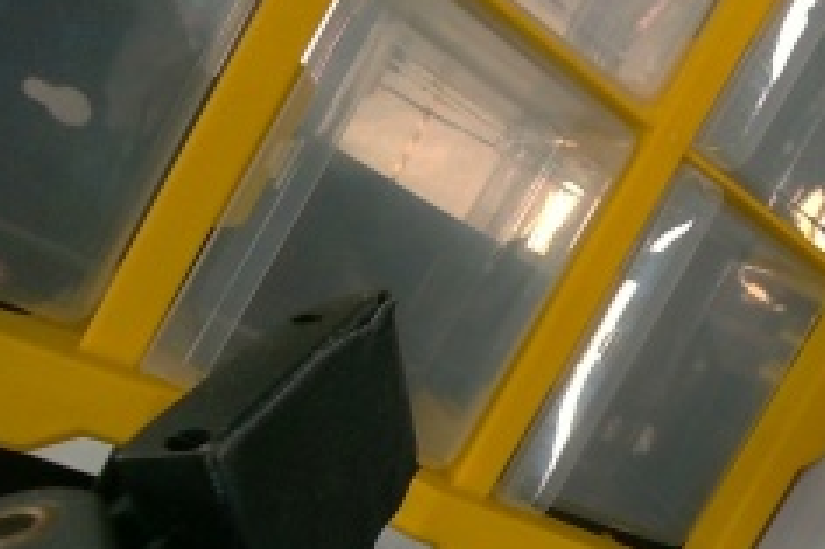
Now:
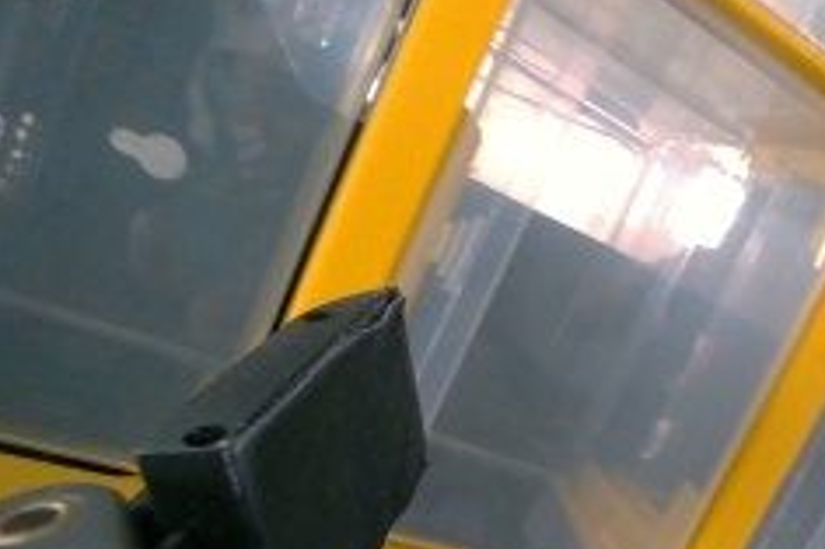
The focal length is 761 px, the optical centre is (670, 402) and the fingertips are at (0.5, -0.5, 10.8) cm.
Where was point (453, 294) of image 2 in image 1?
[280, 193]
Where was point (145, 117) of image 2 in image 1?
[58, 72]
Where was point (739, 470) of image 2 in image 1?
[518, 373]
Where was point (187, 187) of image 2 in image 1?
[86, 131]
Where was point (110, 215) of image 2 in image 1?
[14, 146]
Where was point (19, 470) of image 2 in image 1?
out of view
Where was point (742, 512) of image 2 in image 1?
[519, 407]
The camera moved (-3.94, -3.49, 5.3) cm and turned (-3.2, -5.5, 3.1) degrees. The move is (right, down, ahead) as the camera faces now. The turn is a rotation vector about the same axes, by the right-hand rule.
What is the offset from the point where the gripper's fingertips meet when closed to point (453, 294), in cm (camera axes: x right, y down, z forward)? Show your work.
In image 1: (280, 193)
Lens distortion: small
Corrected for the turn = (280, 193) rotated by (3.2, 5.5, -3.1) degrees = (352, 176)
Shift in y = 176 - 294 = -118 px
Pixels from centre = 176 - 402 = -226 px
Depth = (focal length · move down - pixels from centre · move ahead) / shift = (761 · (-3.49) - (-226) · 5.3) / (-118) = (-2655.89 - (-1197.8)) / (-118) = -1458.09 / (-118) = 12.4 cm
Right of the camera = (x - centre x) · depth / focal length = (453 - 670) · 12.4 / 761 = -3.5 cm
Down from the camera = (y - centre y) · depth / focal length = (294 - 402) · 12.4 / 761 = -1.8 cm
Offset = (right, down, depth) - fingertips = (-3.5, -1.8, 12.4) - (0.5, -0.5, 10.8) = (-4.0, -1.3, 1.6) cm
Between the fingers? no
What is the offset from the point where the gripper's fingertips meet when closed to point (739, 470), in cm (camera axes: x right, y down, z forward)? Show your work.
In image 1: (518, 373)
Lens distortion: small
Corrected for the turn = (518, 373) rotated by (3.2, 5.5, -3.1) degrees = (590, 337)
Shift in x = 590 - 739 = -149 px
Pixels from centre = 590 - 670 = -80 px
Depth = (focal length · move right - pixels from centre · move ahead) / shift = (761 · (-3.94) - (-80) · 5.3) / (-149) = (-2998.34 - (-424)) / (-149) = -2574.34 / (-149) = 17.3 cm
Right of the camera = (x - centre x) · depth / focal length = (739 - 670) · 17.3 / 761 = 1.6 cm
Down from the camera = (y - centre y) · depth / focal length = (470 - 402) · 17.3 / 761 = 1.5 cm
Offset = (right, down, depth) - fingertips = (1.6, 1.5, 17.3) - (0.5, -0.5, 10.8) = (1.1, 2.0, 6.5) cm
Between the fingers? no
